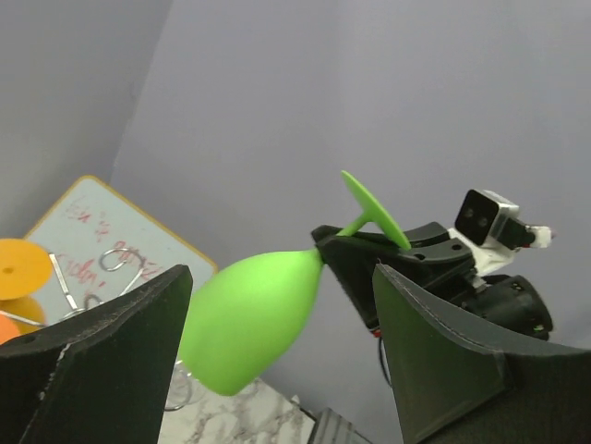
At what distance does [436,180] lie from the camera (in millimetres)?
646

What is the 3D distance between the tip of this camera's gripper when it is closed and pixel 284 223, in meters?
0.622

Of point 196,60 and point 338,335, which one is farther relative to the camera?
point 338,335

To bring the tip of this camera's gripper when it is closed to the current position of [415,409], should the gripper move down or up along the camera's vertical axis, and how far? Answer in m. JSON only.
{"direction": "down", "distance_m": 0.031}

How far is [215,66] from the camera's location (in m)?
0.713

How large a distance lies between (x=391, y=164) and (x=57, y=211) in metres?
0.662

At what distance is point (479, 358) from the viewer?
0.063 meters

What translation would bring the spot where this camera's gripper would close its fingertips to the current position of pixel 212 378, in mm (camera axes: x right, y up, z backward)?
(-52, -86, -99)

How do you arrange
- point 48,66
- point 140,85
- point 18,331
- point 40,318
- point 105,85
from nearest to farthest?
1. point 18,331
2. point 40,318
3. point 48,66
4. point 105,85
5. point 140,85

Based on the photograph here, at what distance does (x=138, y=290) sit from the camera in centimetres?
11.3

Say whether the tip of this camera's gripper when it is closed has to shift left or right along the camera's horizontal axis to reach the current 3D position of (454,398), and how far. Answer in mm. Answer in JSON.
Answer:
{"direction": "right", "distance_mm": 39}

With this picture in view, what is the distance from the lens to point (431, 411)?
8.6 centimetres

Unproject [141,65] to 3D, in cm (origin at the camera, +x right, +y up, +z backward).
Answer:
(-32.4, 33.3, -74.2)

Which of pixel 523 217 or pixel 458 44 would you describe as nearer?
pixel 458 44

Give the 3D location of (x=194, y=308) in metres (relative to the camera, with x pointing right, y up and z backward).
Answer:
(-0.074, -0.058, -0.257)

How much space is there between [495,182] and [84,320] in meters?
0.667

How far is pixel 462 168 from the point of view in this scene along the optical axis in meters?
0.628

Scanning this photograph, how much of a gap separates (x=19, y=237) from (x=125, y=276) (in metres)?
0.258

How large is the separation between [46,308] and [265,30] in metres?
0.657

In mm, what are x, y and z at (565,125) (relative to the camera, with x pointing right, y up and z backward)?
(422, 160, -565)

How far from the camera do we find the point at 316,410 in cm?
87.8

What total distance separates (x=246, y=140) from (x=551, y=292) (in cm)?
64.6

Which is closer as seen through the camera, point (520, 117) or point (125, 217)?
point (520, 117)

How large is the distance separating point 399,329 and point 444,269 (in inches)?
7.24

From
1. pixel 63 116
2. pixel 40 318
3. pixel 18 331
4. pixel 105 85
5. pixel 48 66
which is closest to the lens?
pixel 18 331

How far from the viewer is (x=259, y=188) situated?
763mm

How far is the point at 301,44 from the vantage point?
64.8 cm
